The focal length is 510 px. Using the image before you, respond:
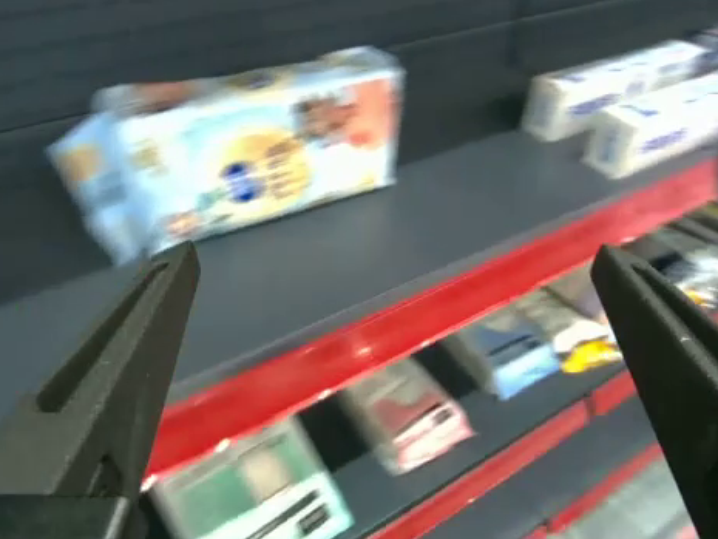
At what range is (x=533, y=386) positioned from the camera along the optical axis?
78.2cm

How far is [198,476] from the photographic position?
0.569 metres

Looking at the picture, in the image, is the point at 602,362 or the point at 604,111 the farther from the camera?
the point at 602,362

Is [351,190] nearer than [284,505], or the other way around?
[351,190]

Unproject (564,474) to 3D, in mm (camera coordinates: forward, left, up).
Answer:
(1069, -436, -437)

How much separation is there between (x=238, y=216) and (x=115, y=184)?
86 millimetres

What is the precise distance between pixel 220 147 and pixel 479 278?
0.202 m

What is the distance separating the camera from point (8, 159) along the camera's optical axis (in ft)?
1.470

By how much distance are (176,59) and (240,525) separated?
1.608 ft

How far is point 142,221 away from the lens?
14.38 inches

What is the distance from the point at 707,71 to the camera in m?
0.598

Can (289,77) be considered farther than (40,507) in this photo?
Yes

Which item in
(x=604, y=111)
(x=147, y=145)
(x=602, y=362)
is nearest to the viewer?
(x=147, y=145)

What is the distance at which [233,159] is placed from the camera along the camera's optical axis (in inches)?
14.08

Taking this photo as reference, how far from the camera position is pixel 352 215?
1.341ft

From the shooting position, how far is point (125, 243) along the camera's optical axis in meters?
0.371

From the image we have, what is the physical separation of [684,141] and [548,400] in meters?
0.445

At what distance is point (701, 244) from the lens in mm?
943

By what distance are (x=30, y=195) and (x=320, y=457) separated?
459 mm

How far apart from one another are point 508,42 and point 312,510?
2.103 ft

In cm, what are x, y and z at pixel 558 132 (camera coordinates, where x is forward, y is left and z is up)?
(49.8, -19.4, 13.4)

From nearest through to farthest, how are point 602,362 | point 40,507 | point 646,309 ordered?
point 40,507 < point 646,309 < point 602,362

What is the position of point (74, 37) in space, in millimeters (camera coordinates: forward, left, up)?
(430, 238, 194)
